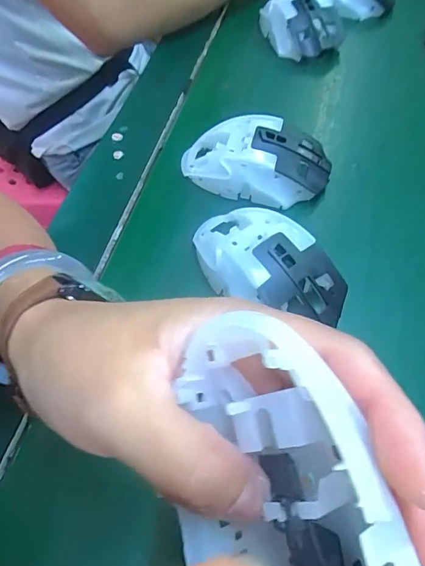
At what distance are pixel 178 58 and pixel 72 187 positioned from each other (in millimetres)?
311

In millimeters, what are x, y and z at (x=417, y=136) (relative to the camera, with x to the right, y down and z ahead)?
(187, -134, 402)

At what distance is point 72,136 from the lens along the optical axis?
0.61m

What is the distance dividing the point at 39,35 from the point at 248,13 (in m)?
0.25

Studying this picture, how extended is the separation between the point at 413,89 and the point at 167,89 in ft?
0.88

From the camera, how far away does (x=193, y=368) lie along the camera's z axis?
135 millimetres

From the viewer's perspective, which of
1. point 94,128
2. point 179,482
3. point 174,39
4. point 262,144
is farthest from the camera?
point 94,128

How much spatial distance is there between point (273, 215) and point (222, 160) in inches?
2.81

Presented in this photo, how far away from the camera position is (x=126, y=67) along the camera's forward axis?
1.999 feet

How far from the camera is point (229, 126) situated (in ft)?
1.13

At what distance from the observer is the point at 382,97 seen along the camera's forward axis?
1.349 ft

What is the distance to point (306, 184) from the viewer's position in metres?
0.33

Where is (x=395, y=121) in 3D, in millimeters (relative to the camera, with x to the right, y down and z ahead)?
(167, -148, 402)

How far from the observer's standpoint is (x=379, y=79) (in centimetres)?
42.1

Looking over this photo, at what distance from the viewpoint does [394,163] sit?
39.8 centimetres

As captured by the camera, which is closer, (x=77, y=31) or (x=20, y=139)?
(x=77, y=31)

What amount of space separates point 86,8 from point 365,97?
27.6cm

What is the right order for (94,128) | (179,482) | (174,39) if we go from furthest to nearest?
(94,128) > (174,39) > (179,482)

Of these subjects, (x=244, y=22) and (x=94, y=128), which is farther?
(x=94, y=128)

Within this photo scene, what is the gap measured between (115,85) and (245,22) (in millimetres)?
223

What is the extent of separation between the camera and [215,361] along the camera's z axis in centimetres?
13.3

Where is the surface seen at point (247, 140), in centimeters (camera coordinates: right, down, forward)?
(2.6, -10.8, 33.2)

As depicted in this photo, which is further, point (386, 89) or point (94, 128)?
point (94, 128)
